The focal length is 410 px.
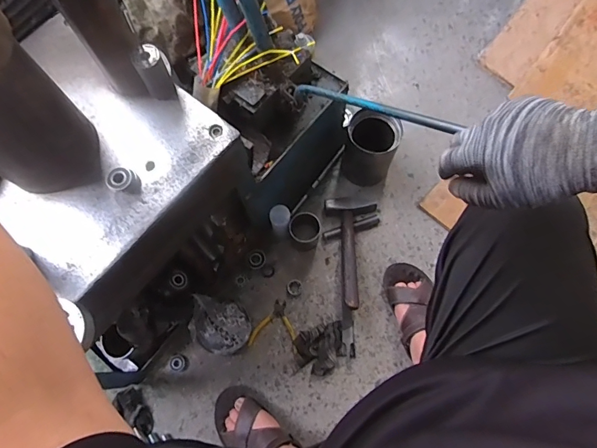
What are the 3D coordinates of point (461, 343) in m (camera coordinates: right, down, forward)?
(0.202, 0.148, 0.506)

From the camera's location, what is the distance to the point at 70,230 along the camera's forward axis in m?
0.55

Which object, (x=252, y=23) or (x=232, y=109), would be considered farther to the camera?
(x=232, y=109)

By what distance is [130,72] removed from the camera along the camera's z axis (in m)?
0.55

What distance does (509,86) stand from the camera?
3.660 feet

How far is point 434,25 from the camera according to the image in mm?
1193

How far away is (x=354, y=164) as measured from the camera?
101.6 centimetres

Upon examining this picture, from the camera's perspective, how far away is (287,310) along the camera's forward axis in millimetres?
933

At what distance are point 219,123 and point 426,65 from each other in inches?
31.00

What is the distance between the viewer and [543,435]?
0.28 meters

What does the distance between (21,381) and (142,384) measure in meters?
0.75

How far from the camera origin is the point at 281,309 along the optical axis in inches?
36.77

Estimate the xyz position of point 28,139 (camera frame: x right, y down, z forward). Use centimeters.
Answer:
(-30.6, -9.6, 46.4)

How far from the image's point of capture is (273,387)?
0.89 metres

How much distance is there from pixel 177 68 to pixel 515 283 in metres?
0.66

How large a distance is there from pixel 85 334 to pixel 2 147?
231 millimetres

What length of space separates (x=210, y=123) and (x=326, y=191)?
1.596ft

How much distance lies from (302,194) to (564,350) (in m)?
0.65

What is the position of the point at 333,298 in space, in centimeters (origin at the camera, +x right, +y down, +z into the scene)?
(8.1, 17.3, 94.4)

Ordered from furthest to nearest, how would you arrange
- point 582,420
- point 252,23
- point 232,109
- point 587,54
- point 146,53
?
point 587,54, point 232,109, point 252,23, point 146,53, point 582,420

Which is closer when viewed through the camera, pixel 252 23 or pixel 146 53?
pixel 146 53

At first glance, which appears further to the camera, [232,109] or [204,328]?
[204,328]

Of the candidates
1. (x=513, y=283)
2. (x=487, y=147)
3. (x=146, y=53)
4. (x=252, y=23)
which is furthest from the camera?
(x=252, y=23)
